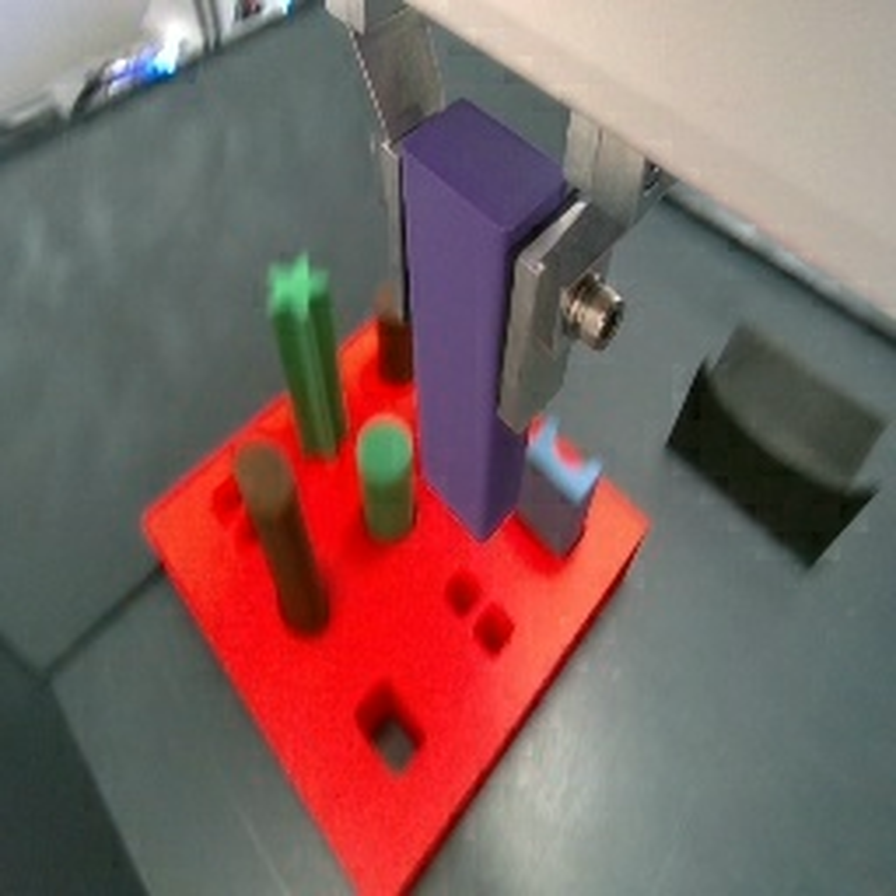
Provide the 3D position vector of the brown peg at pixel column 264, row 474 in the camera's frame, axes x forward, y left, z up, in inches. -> [9.6, 3.0, -0.3]
